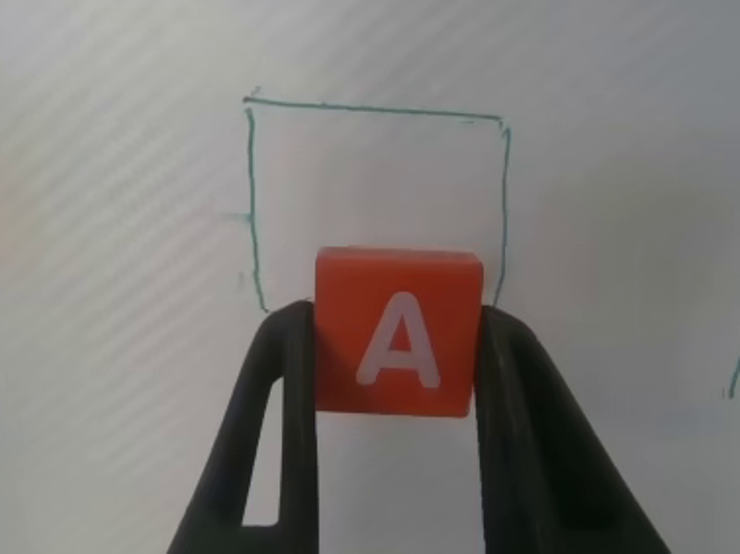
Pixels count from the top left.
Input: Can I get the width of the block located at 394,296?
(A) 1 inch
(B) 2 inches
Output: A
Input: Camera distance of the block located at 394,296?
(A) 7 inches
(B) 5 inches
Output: B
